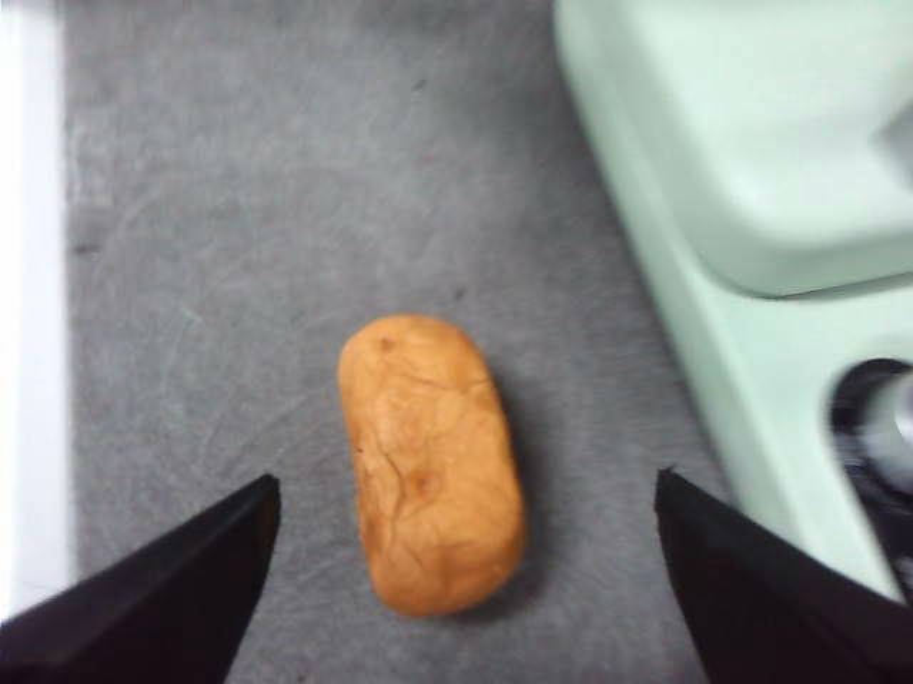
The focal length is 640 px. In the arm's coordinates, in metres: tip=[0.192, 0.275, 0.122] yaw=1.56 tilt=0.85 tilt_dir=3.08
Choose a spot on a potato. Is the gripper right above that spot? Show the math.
Potato: at (431, 462)
Going straight down, the gripper lands at: (455, 546)
Offset right in the image ≈ -0.007 m
Offset up in the image ≈ 0.023 m
Image right, in the arm's axes = (cos(yaw), sin(yaw)) = (cos(1.56), sin(1.56)) = (0.011, 1.000)
Image up, in the arm's axes = (-sin(yaw), cos(yaw)) = (-1.000, 0.011)
Move = offset right × image right + offset up × image up = -0.007 × (0.011, 1.000) + 0.023 × (-1.000, 0.011) = (-0.023, -0.007) m
New position = tip + move = (0.192, 0.275) + (-0.023, -0.007) = (0.169, 0.268) m
Length of the move = √((-0.023)² + (-0.007)²) = 0.024 m
Lined up (within 0.02 m)? 0.024 ≥ 0.02, so no
